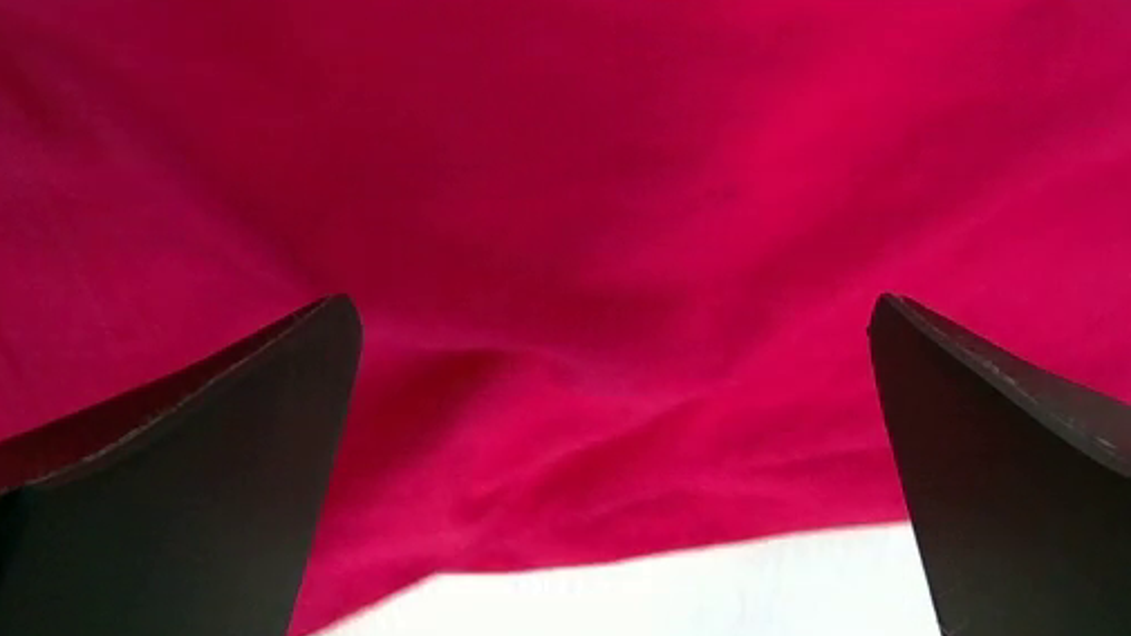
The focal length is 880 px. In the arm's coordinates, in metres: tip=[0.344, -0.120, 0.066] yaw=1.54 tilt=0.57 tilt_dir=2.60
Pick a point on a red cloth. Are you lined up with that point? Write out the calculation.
Red cloth: pixel (612, 193)
Where the gripper would land: (529, 205)
Error right in the picture ≈ 0.018 m
Error up in the picture ≈ 0.001 m
Picture right, in the arm's axes = (cos(yaw), sin(yaw)) = (cos(1.54), sin(1.54)) = (0.031, 1.000)
Picture up, in the arm's axes = (-sin(yaw), cos(yaw)) = (-1.000, 0.031)
Move = error right × picture right + error up × picture up = 0.018 × (0.031, 1.000) + 0.001 × (-1.000, 0.031) = (0.000, 0.018) m
Target = tip + move = (0.344, -0.120) + (0.000, 0.018) = (0.344, -0.102) m
Distance to move = √(0.000² + 0.018²) = 0.018 m
Lined up (within 0.02 m)? 0.018 < 0.02, so yes
